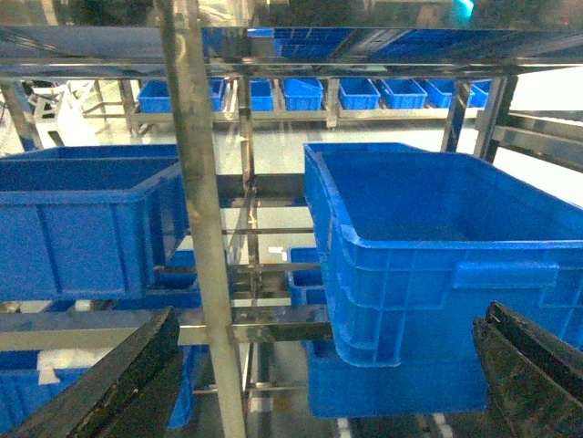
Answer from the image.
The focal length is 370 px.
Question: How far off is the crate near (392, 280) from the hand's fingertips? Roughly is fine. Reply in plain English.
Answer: Straight-line range from the fingertips to the crate near (392, 280): 0.29 meters.

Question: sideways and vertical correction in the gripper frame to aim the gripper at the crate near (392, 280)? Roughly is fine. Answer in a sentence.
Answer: To line the gripper up with the crate near (392, 280) in its own frame, it should move 0.09 meters right and 0.17 meters down.

